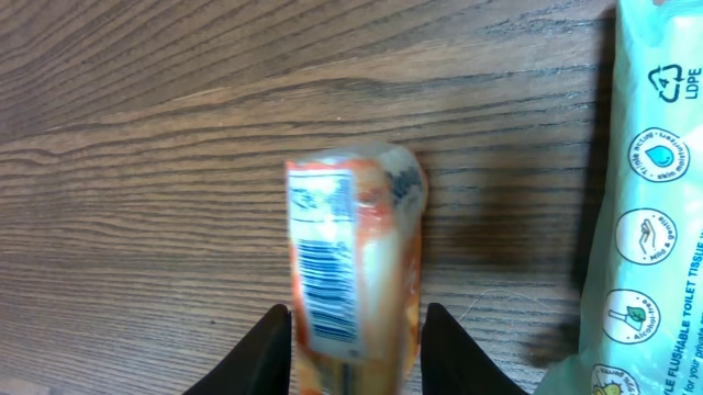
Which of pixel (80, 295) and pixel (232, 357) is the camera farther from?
Pixel (80, 295)

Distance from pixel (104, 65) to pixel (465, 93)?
Roughly 7.0 inches

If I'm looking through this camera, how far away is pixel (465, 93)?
Roughly 4.6 inches

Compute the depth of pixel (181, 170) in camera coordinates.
Roughly 6.6 inches

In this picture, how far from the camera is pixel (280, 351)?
Roughly 3.0 inches

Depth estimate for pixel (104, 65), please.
Roughly 7.1 inches

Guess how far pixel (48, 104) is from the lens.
Roughly 7.9 inches

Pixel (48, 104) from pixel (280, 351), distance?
Roughly 8.6 inches

